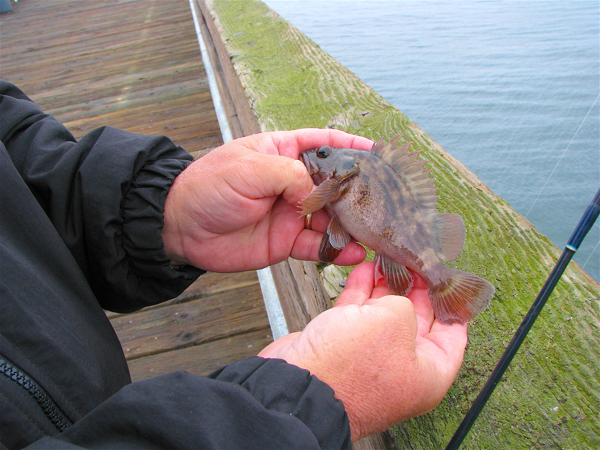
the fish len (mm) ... 160
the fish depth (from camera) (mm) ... 334
